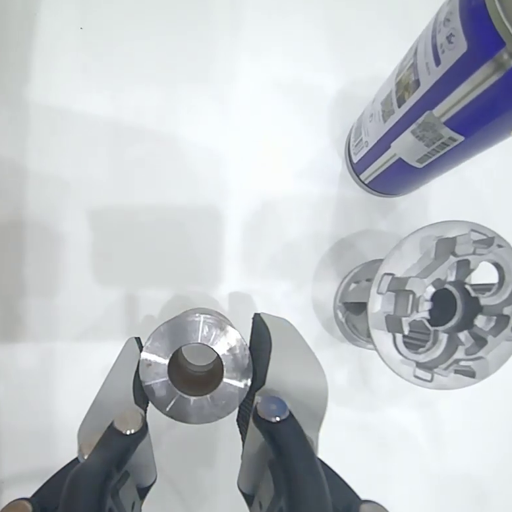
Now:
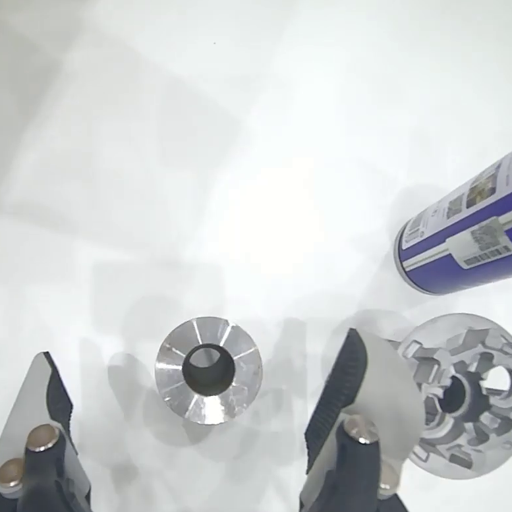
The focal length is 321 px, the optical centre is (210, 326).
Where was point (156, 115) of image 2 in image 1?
[59, 130]
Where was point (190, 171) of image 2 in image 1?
[116, 173]
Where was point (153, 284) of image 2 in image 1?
[130, 298]
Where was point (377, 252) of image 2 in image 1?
[332, 172]
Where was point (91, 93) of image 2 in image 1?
out of view
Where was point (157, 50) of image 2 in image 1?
[29, 60]
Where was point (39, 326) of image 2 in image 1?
[50, 375]
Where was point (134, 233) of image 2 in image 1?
[92, 257]
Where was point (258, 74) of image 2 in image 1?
[138, 35]
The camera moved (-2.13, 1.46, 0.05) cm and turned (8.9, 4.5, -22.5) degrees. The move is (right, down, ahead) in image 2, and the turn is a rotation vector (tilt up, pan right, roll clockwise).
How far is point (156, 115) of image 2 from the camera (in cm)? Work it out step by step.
In image 1: (59, 130)
Lens distortion: too large to triangulate
Estimated depth ~ 17.1 cm
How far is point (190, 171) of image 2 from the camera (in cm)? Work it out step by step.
In image 1: (116, 173)
Lens distortion: small
Without the rotation = (116, 173) rotated by (-8.9, -4.5, 22.5) degrees = (150, 200)
Parallax in x = 150 - 190 = -40 px
Pixels from centre = 150 - 210 = -60 px
Depth = (focal length * move right - pixels from centre * move ahead) / parallax = (321 * (-2.13) - (-60) * 0.05) / (-40) = (-683.73 - (-3)) / (-40) = -680.73 / (-40) = 17.0 cm
